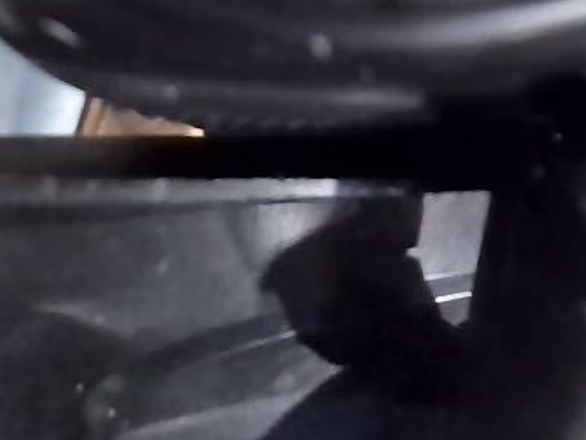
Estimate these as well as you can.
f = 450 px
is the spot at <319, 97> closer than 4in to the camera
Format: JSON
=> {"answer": true}
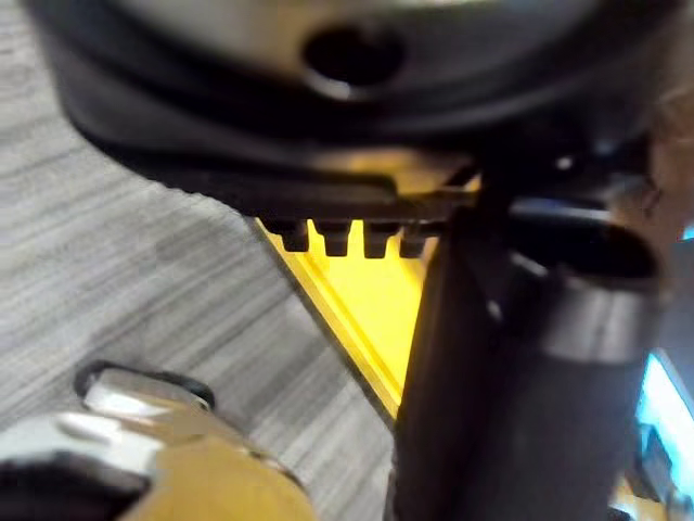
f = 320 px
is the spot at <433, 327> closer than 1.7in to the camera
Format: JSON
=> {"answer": false}
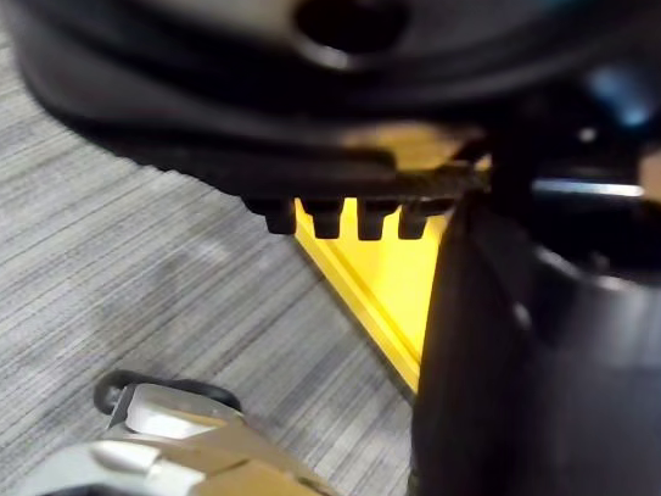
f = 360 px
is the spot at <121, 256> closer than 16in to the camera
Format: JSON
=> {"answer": false}
